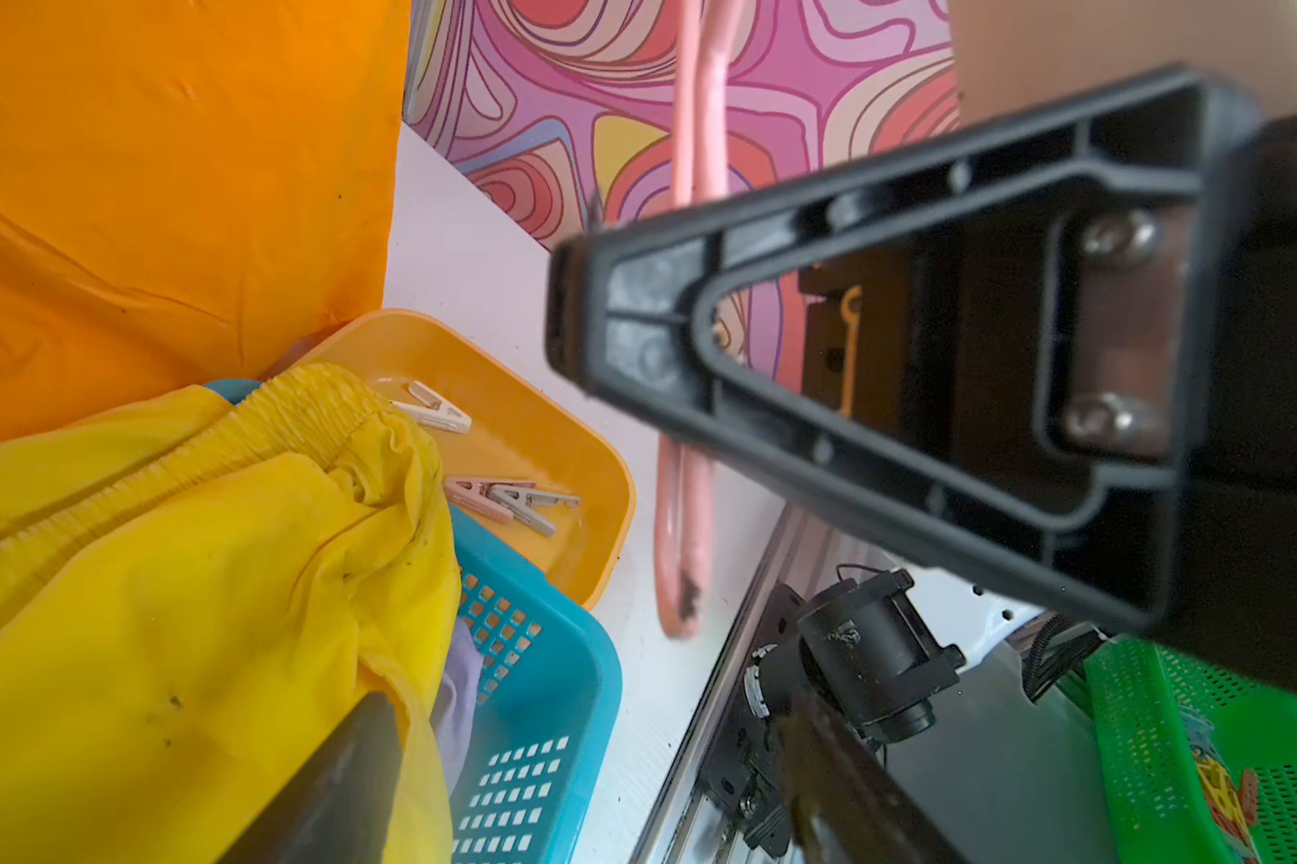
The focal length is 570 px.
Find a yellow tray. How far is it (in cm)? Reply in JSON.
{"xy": [526, 439], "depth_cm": 48.0}
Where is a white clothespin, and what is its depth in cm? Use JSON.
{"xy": [446, 414], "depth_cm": 47.1}
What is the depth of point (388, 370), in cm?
47.1
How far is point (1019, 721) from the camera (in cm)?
56.0
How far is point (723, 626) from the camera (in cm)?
47.9
